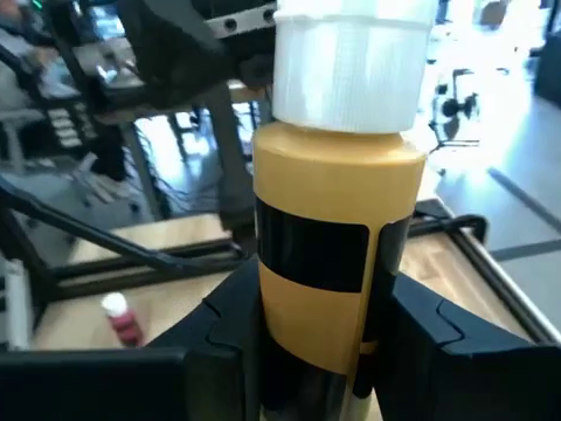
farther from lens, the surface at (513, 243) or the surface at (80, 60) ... surface at (513, 243)
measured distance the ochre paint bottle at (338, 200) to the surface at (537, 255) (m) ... 2.05
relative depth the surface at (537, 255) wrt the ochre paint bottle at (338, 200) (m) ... 1.67
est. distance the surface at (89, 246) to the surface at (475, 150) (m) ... 2.50
